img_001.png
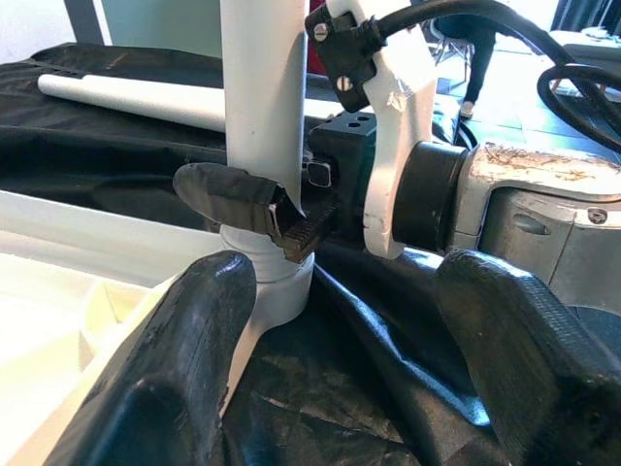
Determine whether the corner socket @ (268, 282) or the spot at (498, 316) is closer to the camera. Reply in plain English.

That's the spot at (498, 316).

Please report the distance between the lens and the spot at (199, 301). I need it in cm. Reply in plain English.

Approximately 7.2 cm.

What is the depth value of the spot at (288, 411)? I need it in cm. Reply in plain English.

18.0 cm, roughly.

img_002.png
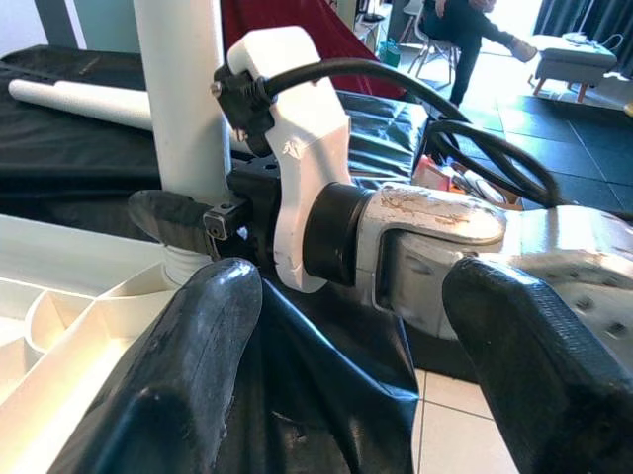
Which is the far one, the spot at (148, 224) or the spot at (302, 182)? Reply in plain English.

Looks like the spot at (148, 224).

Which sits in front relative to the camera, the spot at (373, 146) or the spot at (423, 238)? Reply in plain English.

That would be the spot at (423, 238).

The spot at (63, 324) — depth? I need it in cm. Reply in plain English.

About 21.0 cm from the camera.

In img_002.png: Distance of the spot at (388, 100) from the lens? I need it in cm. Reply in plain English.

56.8 cm or so.

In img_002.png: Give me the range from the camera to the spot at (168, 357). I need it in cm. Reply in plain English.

Depth: 6.1 cm.

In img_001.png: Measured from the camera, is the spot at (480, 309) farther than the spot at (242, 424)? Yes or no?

No

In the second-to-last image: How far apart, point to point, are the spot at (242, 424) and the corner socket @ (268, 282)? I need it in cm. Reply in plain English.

That's roughly 6.6 cm.

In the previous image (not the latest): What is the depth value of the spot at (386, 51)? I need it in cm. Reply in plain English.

13.6 cm.

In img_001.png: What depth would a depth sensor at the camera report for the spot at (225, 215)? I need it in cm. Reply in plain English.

Depth: 17.3 cm.

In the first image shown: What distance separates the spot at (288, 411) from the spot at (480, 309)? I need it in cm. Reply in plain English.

I get 12.7 cm.

